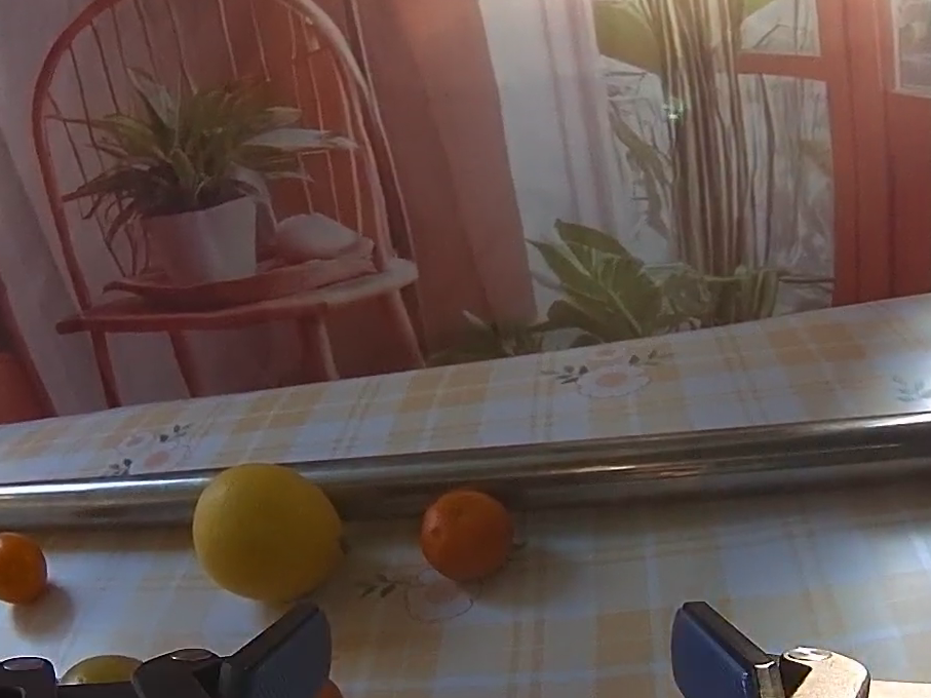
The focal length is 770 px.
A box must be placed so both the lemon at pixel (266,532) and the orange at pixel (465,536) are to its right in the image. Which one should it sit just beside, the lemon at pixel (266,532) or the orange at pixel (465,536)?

The lemon.

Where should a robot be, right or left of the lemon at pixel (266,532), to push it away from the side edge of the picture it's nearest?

Left.

